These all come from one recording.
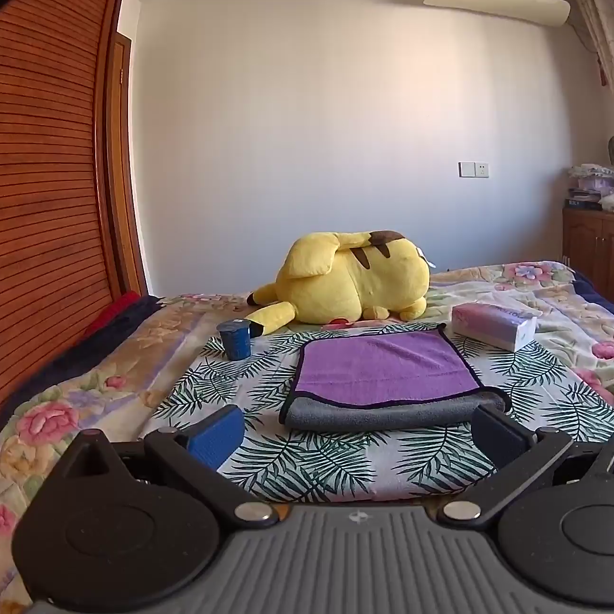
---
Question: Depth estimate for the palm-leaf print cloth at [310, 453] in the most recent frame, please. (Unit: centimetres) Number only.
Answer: 39.8

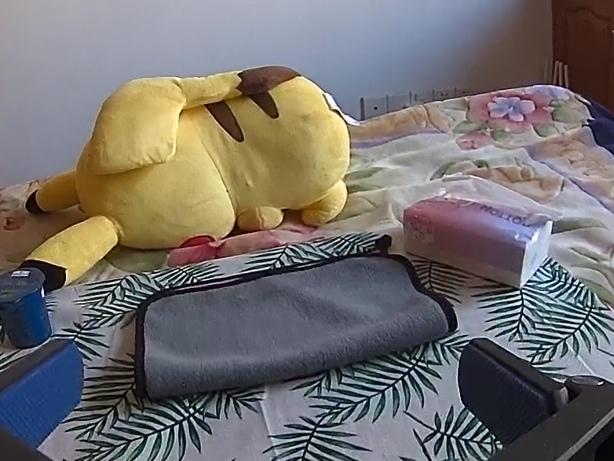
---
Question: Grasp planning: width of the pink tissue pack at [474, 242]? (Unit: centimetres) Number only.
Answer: 7.9

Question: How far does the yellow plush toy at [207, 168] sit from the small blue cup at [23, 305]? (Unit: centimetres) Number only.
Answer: 31.8

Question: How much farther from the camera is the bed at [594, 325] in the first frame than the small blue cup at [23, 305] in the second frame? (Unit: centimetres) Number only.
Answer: 19.6

